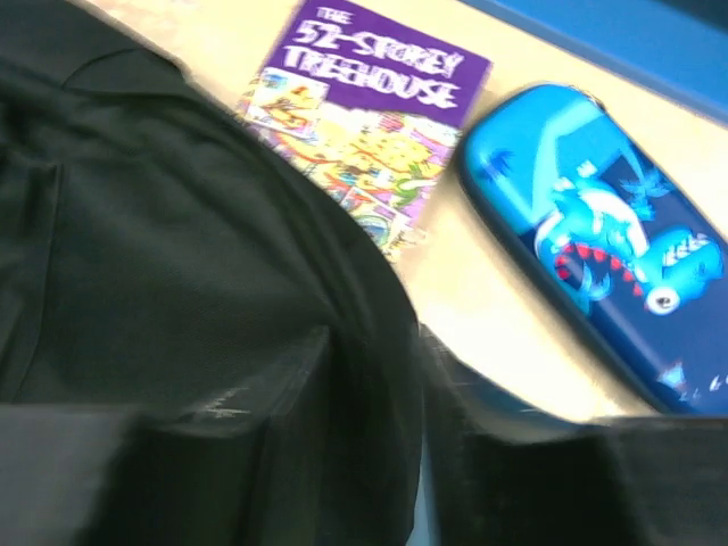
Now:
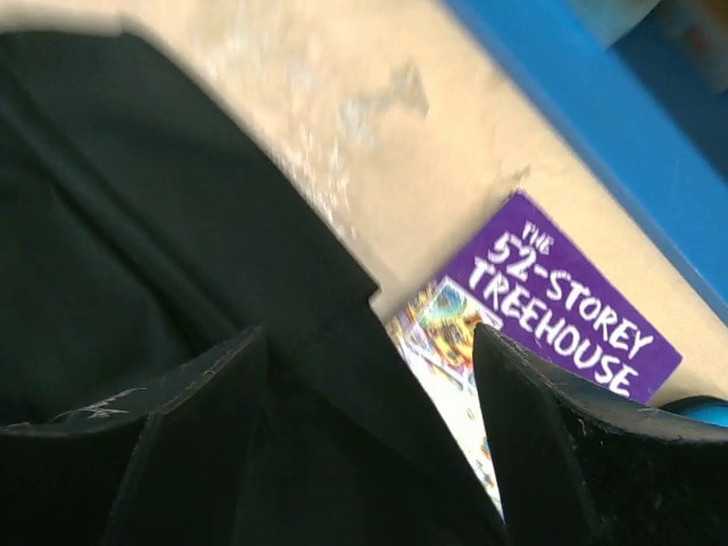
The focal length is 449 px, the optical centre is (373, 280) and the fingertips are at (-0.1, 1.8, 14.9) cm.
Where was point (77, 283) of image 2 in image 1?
out of view
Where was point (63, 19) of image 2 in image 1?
out of view
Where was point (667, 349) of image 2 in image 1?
[478, 60]
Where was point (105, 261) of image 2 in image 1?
out of view
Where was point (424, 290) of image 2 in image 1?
[254, 82]
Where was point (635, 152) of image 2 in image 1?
out of view
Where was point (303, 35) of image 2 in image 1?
out of view
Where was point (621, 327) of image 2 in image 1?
[433, 57]
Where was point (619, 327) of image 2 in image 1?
[430, 57]
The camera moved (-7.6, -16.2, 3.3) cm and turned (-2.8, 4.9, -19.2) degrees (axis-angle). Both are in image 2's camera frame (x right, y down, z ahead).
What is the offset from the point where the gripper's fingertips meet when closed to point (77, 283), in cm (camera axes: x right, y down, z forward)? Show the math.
In image 1: out of view, so can't triangulate
Depth ≈ 19.6 cm
Right of the camera ≈ -13.1 cm
Down from the camera ≈ 0.2 cm
Offset = (right, down, depth) - fingertips = (-13.1, 0.2, 19.6) - (-0.1, 1.8, 14.9) = (-13.0, -1.6, 4.7) cm
Is that point where the fingertips would close? no
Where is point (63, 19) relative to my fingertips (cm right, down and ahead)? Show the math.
In image 1: out of view, so can't triangulate
Depth ≈ 22.7 cm
Right of the camera ≈ -15.9 cm
Down from the camera ≈ -13.3 cm
Offset = (right, down, depth) - fingertips = (-15.9, -13.3, 22.7) - (-0.1, 1.8, 14.9) = (-15.8, -15.1, 7.8) cm
Is that point where the fingertips would close? no
